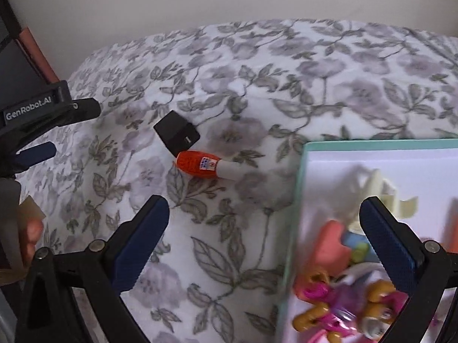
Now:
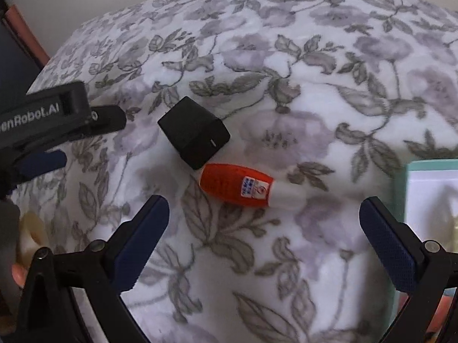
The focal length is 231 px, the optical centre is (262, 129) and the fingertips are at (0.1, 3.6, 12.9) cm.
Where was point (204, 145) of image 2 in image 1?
[181, 140]
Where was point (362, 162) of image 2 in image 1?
[285, 149]
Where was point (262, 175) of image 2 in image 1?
[213, 156]
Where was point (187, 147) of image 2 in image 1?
[169, 142]
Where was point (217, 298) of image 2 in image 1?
[180, 241]
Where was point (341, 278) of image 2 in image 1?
[264, 228]
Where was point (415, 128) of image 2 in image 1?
[331, 125]
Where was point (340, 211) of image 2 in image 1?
[266, 181]
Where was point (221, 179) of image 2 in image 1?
[189, 159]
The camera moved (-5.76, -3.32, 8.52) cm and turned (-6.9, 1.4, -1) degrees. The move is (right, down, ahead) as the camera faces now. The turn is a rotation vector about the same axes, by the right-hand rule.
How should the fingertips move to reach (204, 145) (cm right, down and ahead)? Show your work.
In image 1: (181, 140)
Lens distortion: small
Without the rotation = (181, 140) rotated by (6.9, -1.4, 1) degrees = (175, 111)
Parallax in y = 111 - 145 = -34 px
Pixels from centre = 111 - 129 = -18 px
Depth = (focal length * move down - pixels from centre * move ahead) / parallax = (231 * (-3.32) - (-18) * 8.52) / (-34) = (-766.92 - (-153.36)) / (-34) = -613.56 / (-34) = 18.0 cm
Right of the camera = (x - centre x) * depth / focal length = (204 - 262) * 18.0 / 231 = -4.5 cm
Down from the camera = (y - centre y) * depth / focal length = (145 - 129) * 18.0 / 231 = 1.2 cm
Offset = (right, down, depth) - fingertips = (-4.5, 1.2, 18.0) - (0.1, 3.6, 12.9) = (-4.6, -2.4, 5.1) cm
Would closing now pinch that exact spot? no
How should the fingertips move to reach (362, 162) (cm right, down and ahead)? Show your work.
In image 1: (285, 149)
Lens distortion: too large to triangulate
Depth ~ 16.3 cm
Right of the camera ~ 7.6 cm
Down from the camera ~ 2.5 cm
Offset = (right, down, depth) - fingertips = (7.6, 2.5, 16.3) - (0.1, 3.6, 12.9) = (7.5, -1.1, 3.4) cm
Would closing now pinch that exact spot? no
